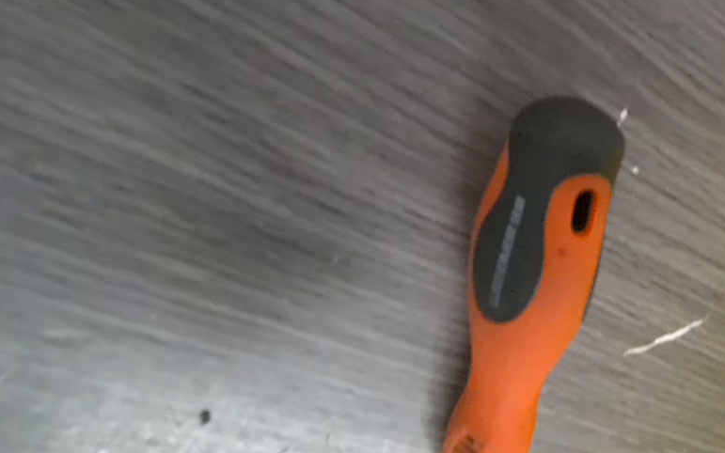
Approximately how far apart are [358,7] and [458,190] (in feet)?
0.124

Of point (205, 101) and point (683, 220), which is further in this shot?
point (683, 220)

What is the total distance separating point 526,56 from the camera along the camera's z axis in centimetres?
12.2

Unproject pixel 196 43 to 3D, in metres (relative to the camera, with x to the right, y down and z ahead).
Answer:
(-0.025, -0.029, 0.115)

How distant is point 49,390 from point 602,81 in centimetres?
11.2

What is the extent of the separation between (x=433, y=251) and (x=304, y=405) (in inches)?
1.47

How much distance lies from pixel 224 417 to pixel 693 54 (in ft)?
0.390

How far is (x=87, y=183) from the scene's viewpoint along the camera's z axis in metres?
0.119

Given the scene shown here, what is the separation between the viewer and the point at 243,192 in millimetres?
123

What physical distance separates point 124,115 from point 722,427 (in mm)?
156

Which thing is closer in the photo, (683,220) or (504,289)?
(504,289)

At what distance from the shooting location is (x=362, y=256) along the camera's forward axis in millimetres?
129

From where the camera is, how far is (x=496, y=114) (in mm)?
124

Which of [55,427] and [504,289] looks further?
[55,427]

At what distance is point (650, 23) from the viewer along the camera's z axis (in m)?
0.123

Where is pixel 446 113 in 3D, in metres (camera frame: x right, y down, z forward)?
(0.017, -0.021, 0.123)

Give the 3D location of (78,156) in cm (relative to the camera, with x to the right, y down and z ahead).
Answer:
(-4.2, -1.1, 11.8)

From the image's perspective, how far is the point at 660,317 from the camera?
0.144 meters

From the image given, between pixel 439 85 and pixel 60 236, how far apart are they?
0.066 metres

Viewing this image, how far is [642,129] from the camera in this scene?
0.425 feet

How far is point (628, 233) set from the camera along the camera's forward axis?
0.136m
